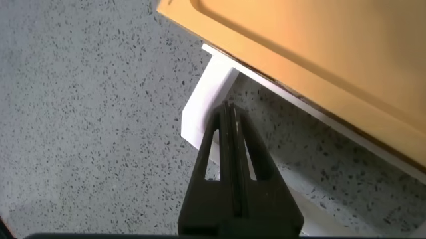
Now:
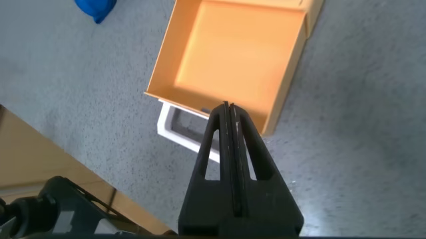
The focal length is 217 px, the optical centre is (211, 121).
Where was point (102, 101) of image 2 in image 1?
[31, 137]
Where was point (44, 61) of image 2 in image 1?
out of view
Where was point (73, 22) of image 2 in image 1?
out of view
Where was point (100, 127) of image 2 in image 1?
[28, 180]
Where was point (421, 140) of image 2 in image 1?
out of view
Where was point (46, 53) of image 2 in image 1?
out of view
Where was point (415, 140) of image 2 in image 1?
out of view
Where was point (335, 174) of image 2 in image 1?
out of view
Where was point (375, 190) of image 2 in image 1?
out of view
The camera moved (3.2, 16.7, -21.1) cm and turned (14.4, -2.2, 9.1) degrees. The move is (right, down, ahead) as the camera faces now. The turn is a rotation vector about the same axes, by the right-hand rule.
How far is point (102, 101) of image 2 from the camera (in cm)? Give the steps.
Match in image 1: (31, 137)
Lens distortion: small
With the camera's turn undone = (31, 137) rotated by (-14.4, 2.2, -9.1) degrees = (42, 222)
Shift in y = 222 - 101 = 121 px
Pixels from centre = 222 - 121 = 101 px
Depth = (focal length · move down - pixels from centre · move ahead) / shift = (217 · 16.7 - 101 · (-21.1)) / 121 = (3623.9 - (-2131.1)) / 121 = 5755 / 121 = 47.6 cm
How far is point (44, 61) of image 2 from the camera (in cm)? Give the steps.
Match in image 1: out of view, so can't triangulate
Depth by eye ≈ 60.0 cm
